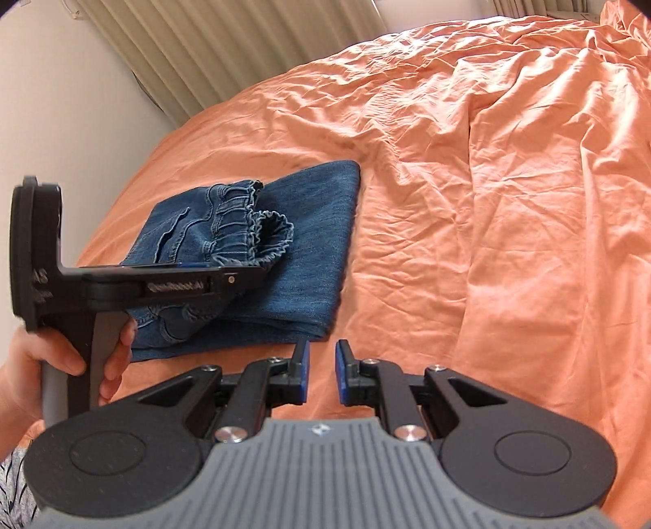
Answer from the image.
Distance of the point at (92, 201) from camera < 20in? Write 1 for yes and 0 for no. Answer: 0
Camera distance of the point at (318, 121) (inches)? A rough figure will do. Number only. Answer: 19
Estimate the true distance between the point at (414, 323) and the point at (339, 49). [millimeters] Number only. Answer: 1493
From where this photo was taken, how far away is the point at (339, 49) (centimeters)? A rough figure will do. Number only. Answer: 119
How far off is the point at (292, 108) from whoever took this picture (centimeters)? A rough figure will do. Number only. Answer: 59
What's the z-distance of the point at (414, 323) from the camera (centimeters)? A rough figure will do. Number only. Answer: 21
